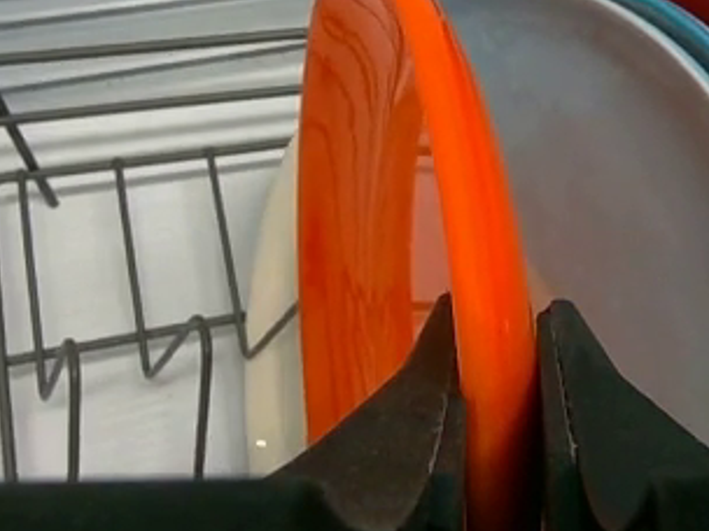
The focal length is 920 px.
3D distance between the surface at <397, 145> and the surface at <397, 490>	122mm
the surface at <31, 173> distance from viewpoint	329mm
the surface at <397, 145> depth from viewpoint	191mm
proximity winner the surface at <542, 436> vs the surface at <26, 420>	The surface at <542, 436>
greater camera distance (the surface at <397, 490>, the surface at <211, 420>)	The surface at <211, 420>
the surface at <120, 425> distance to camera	312mm
